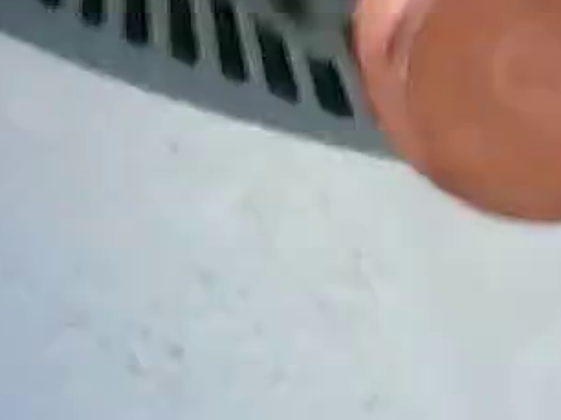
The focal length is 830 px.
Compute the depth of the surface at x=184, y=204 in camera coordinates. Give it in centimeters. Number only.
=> 29.3
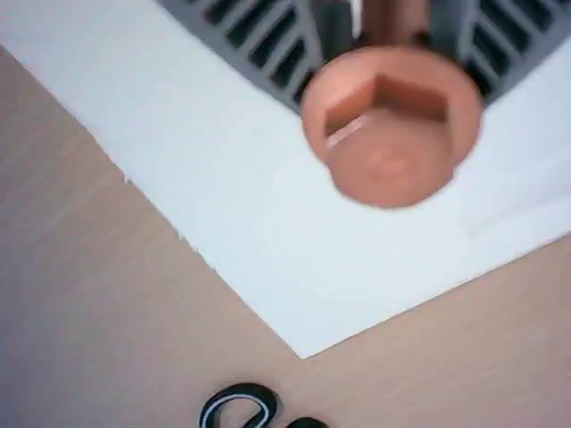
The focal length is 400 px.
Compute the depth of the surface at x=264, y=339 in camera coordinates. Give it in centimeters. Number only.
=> 26.6
